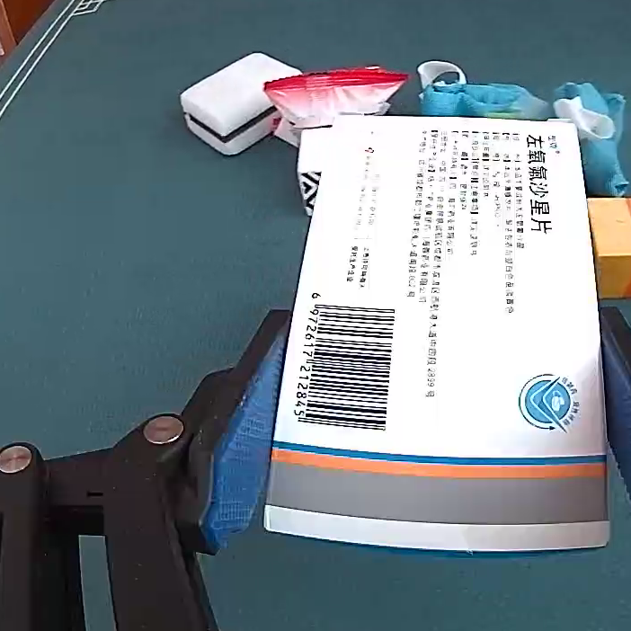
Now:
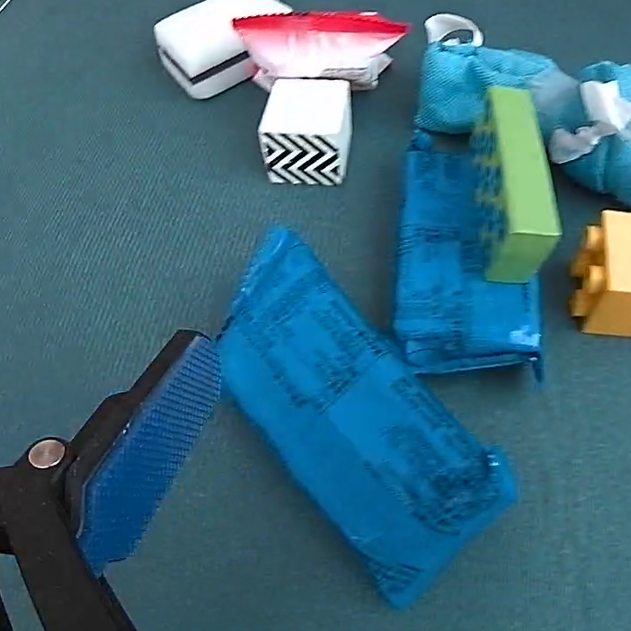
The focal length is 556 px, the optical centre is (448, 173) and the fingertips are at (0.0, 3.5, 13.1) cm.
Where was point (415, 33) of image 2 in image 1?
[412, 79]
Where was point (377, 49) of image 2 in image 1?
[384, 97]
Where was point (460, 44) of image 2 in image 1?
[448, 84]
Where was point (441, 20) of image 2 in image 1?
[430, 65]
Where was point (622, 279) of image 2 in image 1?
[607, 248]
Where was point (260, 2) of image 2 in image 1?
[271, 66]
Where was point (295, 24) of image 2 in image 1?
[315, 82]
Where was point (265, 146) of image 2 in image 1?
[304, 185]
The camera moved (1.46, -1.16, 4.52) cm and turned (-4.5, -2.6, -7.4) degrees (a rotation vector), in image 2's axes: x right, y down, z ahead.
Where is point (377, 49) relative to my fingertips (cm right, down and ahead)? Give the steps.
Same point in image 1: (384, 97)
Lens distortion: small
Corrected for the turn = (384, 97) rotated by (4.5, 2.6, 7.4) degrees = (422, 46)
Parallax in x = 422 - 377 = 45 px
Pixels from centre = 422 - 448 = -26 px
Depth = (focal length · move right - pixels from centre · move ahead) / parallax = (556 · 1.46 - (-26) · 4.52) / 45 = (811.76 - (-117.52)) / 45 = 929.28 / 45 = 20.7 cm
Right of the camera = (x - centre x) · depth / focal length = (377 - 448) · 20.7 / 556 = -2.6 cm
Down from the camera = (y - centre y) · depth / focal length = (49 - 173) · 20.7 / 556 = -4.6 cm
From the fingertips = (right, down, depth) - fingertips = (-2.6, -4.6, 20.7) - (0.0, 3.5, 13.1) = (-2.6, -8.1, 7.6) cm
Between the fingers? no
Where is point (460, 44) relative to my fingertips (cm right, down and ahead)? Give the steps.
Same point in image 1: (448, 84)
Lens distortion: small
Corrected for the turn = (448, 84) rotated by (4.5, 2.6, 7.4) degrees = (488, 41)
Parallax in x = 488 - 460 = 28 px
Pixels from centre = 488 - 448 = 40 px
Depth = (focal length · move right - pixels from centre · move ahead) / parallax = (556 · 1.46 - 40 · 4.52) / 28 = (811.76 - 180.8) / 28 = 630.96 / 28 = 22.5 cm
Right of the camera = (x - centre x) · depth / focal length = (460 - 448) · 22.5 / 556 = 0.5 cm
Down from the camera = (y - centre y) · depth / focal length = (44 - 173) · 22.5 / 556 = -5.2 cm
From the fingertips = (right, down, depth) - fingertips = (0.5, -5.2, 22.5) - (0.0, 3.5, 13.1) = (0.5, -8.7, 9.4) cm
Between the fingers? no
